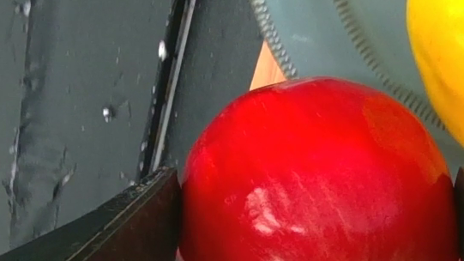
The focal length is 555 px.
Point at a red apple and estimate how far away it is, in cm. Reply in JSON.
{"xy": [322, 202], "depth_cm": 12.1}
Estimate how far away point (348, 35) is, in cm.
19.7
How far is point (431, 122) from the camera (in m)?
0.202
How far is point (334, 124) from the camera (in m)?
0.130
